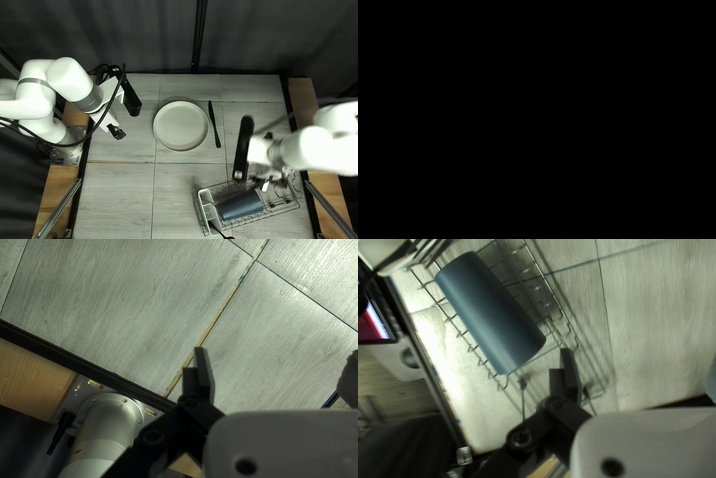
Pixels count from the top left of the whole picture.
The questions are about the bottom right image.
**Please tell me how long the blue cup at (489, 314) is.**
150 mm

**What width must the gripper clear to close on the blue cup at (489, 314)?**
72 mm

